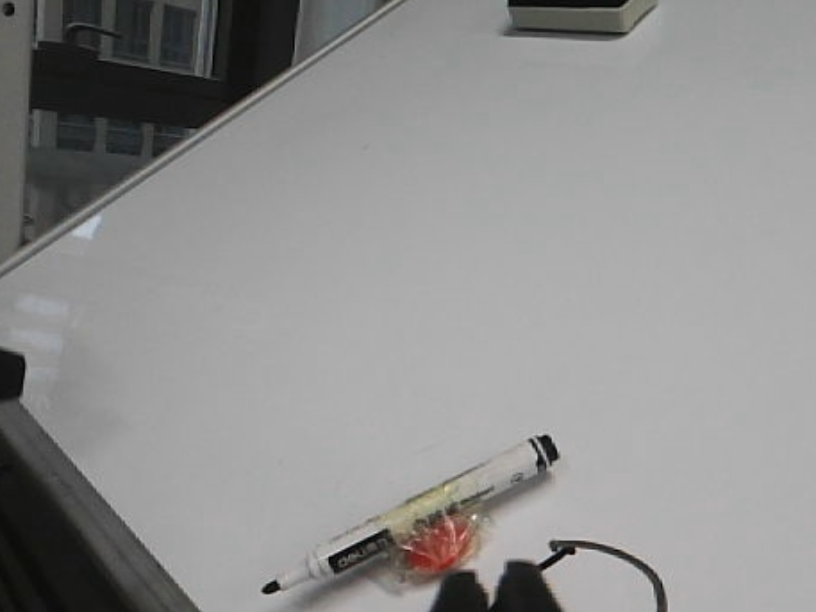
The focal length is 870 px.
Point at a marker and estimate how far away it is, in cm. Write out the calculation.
Pixel: (375, 537)
Opposite edges: (267, 593), (554, 445)
Size in pixels = √((554 − 267)² + (593 − 445)²) = 323 px
Real size ≈ 13.7 cm
Distance from the camera = focal length × real size / size in pixels = 870 × 13.7 / 323 = 36.9 cm
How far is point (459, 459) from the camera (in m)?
0.415
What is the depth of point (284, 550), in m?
0.406
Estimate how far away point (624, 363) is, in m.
0.429
